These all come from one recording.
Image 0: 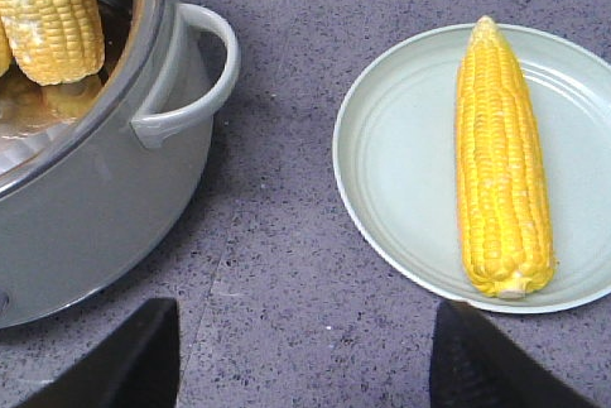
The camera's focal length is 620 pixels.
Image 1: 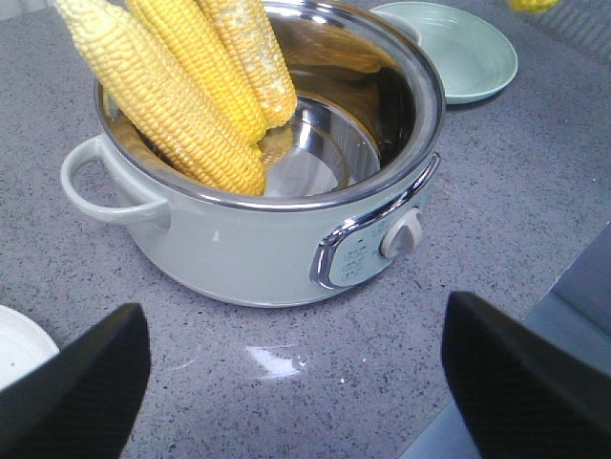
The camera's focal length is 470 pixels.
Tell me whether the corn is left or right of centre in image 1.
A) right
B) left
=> B
